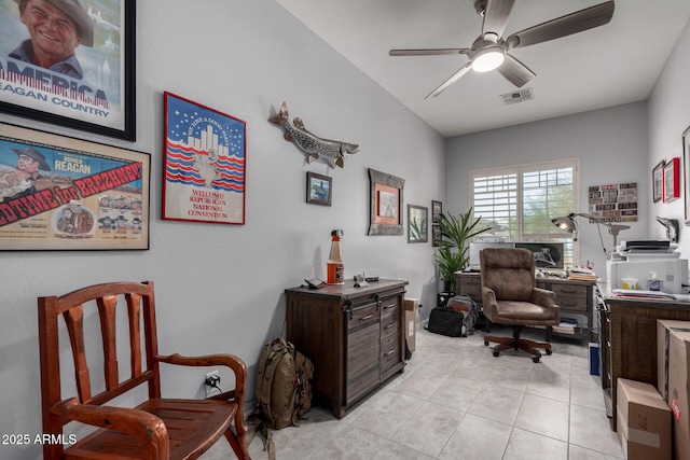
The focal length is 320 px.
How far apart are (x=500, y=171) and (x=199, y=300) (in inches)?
187

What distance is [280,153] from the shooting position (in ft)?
8.08

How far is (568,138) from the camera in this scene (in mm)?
4520

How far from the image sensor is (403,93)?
390 cm

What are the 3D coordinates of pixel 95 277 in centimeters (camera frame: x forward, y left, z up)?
(150, 116, -22)

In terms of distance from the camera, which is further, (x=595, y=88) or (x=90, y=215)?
(x=595, y=88)

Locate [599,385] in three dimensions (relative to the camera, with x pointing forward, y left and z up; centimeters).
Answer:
(268, -212, -129)

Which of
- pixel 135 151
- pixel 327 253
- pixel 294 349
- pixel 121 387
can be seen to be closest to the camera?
pixel 121 387

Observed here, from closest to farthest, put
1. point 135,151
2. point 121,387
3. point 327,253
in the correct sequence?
point 121,387 → point 135,151 → point 327,253

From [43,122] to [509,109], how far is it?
4.74 meters

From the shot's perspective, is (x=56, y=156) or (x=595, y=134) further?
(x=595, y=134)

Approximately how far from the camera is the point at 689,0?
2336 mm

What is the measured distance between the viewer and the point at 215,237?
2.00 meters

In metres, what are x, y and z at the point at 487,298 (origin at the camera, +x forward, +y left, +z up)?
(3.44, -1.53, -0.74)

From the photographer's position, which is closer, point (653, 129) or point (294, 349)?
point (294, 349)

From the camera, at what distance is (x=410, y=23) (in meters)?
2.60

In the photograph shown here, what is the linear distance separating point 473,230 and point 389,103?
253 cm

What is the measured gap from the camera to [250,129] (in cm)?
225

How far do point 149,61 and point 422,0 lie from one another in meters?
1.89

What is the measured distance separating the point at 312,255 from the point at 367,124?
165 centimetres

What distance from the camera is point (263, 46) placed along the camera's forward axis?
233 centimetres

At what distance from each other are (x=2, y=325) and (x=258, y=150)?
62.0 inches

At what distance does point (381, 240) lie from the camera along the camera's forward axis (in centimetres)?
369
